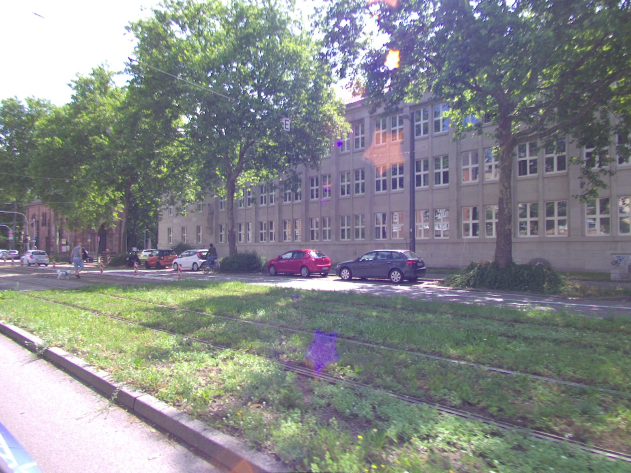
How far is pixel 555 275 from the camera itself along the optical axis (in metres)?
13.8

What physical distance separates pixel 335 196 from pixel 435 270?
39.3ft

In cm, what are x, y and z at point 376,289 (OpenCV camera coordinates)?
(229, 192, 1471)

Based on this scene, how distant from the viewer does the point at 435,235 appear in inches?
1059

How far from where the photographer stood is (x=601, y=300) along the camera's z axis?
12.0 meters

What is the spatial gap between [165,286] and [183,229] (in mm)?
34750

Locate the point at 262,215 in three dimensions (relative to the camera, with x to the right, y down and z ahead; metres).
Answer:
(-5.12, -2.03, 38.09)

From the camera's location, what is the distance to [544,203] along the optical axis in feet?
74.2

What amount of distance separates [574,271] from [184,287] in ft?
65.1

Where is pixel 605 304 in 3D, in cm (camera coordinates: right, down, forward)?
(776, 178, 1070)

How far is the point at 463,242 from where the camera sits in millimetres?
25031

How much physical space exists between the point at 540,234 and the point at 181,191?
24.9 m

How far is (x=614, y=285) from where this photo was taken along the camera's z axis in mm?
14835

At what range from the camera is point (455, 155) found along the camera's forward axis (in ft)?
84.0

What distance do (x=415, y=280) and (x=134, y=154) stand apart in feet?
63.0

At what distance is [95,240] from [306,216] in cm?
4745

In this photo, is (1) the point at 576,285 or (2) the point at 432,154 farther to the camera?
(2) the point at 432,154

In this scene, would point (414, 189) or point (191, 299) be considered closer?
point (191, 299)

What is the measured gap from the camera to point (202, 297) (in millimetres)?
10222

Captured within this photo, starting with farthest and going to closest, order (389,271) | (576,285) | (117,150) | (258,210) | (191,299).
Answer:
(258,210) → (117,150) → (389,271) → (576,285) → (191,299)

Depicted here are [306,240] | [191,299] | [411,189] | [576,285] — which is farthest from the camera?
[306,240]

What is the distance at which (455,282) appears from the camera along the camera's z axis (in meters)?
15.6

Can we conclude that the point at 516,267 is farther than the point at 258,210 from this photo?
No
